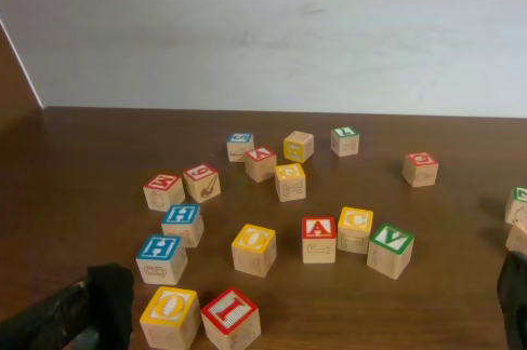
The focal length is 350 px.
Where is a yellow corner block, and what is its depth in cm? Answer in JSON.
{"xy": [168, 307], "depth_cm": 25.0}
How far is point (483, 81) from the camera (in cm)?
57.4
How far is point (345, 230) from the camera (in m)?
0.33
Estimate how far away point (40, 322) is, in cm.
6.3
